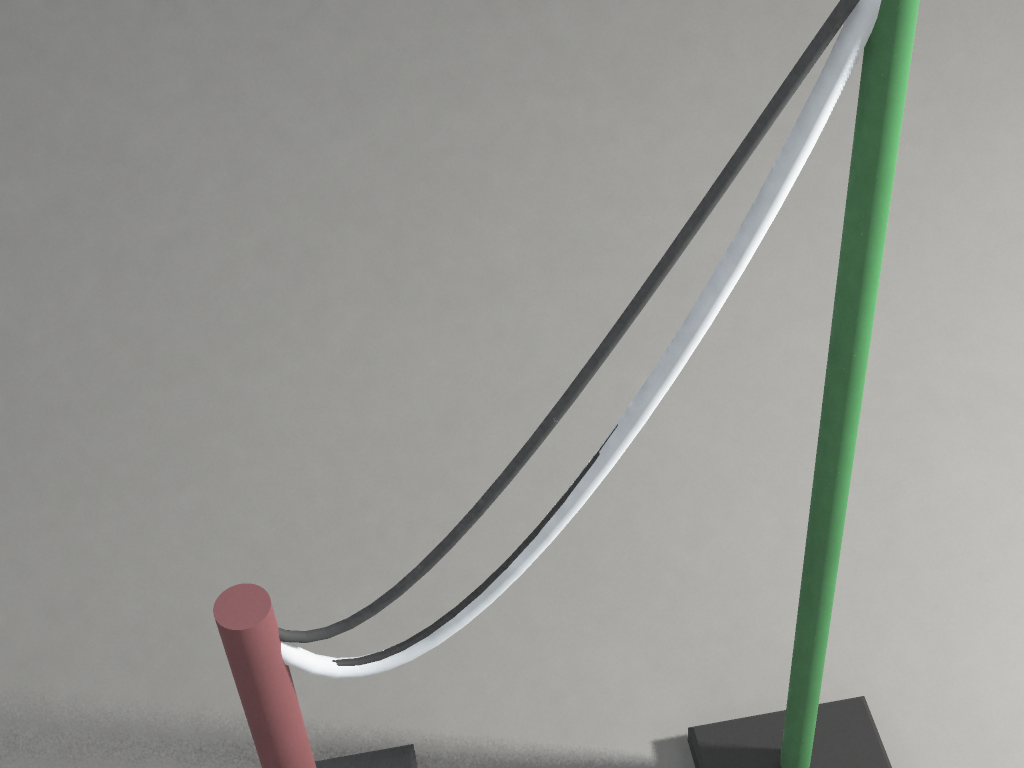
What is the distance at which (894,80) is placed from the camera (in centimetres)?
43.4

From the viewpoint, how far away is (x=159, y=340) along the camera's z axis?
36.55 inches

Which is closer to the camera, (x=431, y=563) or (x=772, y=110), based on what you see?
(x=772, y=110)

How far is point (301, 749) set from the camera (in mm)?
610

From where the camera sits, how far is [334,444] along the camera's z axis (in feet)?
2.829

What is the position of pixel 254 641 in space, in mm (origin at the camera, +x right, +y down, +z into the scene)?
(-90, 90, 553)

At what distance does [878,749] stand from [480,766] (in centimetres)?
17.6

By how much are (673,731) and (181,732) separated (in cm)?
22.7

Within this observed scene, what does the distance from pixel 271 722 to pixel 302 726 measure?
0.81 inches

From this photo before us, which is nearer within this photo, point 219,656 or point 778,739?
point 778,739

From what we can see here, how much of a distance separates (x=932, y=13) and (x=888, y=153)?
0.722 meters

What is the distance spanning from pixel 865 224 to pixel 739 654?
13.07 inches

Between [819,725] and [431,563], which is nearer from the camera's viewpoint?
[431,563]

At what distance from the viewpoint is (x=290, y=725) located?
0.596 metres

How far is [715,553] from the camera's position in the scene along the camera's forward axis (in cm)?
79.5

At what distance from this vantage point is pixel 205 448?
2.840 ft

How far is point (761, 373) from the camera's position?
2.892ft

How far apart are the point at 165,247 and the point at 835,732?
51.6 centimetres

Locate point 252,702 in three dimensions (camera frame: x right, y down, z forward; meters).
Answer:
(-0.094, 0.116, 0.580)

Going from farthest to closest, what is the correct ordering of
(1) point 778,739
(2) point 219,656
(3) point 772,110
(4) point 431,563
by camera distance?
(2) point 219,656 > (1) point 778,739 > (4) point 431,563 > (3) point 772,110

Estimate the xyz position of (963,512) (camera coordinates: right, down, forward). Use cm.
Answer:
(22.8, 6.5, 80.5)

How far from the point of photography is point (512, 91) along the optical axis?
108.4 centimetres

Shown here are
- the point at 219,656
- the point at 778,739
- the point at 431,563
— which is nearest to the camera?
the point at 431,563
